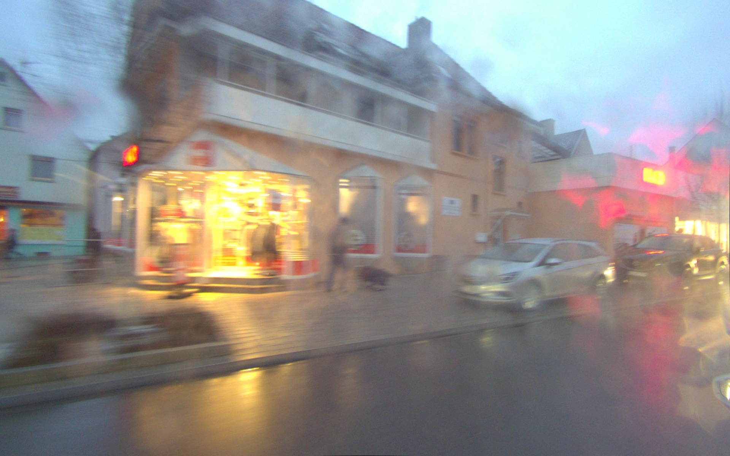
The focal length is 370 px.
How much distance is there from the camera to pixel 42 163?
22703 mm

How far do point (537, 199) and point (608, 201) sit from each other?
3.13 metres

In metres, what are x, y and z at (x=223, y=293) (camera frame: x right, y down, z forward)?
(-3.34, 1.40, 8.67)

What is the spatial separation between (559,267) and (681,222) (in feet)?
70.4

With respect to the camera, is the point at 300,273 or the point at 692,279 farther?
the point at 692,279

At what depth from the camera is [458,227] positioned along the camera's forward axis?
15.8 m

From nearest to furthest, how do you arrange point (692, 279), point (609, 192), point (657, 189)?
point (692, 279), point (609, 192), point (657, 189)

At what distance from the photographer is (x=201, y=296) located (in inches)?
332

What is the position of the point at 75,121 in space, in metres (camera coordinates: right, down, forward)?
(-3.83, -1.38, 4.90)

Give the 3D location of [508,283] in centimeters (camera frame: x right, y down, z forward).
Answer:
(283, 102, 751)

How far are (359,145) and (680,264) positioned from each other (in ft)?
33.4

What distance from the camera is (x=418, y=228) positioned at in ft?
43.1

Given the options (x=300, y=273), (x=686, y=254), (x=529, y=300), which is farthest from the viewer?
(x=686, y=254)

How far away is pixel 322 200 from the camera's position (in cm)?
1133

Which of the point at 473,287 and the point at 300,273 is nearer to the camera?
the point at 473,287

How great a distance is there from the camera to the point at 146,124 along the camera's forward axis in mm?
5177

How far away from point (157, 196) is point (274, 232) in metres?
3.37

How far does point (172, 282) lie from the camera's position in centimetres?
826

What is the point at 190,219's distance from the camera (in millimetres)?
10483

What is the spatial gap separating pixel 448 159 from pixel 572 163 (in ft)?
22.0

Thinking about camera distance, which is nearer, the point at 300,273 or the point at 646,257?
the point at 300,273

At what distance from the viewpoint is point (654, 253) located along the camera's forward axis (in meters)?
11.2

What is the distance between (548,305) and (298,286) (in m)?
5.94
